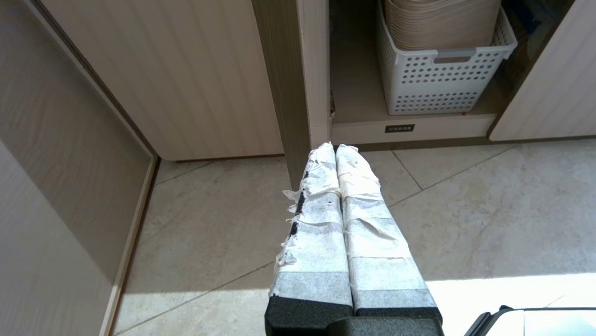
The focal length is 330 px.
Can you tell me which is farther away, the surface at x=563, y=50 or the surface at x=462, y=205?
the surface at x=462, y=205
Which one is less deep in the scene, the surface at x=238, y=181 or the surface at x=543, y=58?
the surface at x=543, y=58
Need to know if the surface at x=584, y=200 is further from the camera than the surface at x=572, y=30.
yes
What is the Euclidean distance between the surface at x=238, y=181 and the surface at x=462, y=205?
560 millimeters
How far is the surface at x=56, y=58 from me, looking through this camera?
591 millimeters
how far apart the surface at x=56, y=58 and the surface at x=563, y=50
917 millimeters
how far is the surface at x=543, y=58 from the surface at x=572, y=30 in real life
59 millimeters
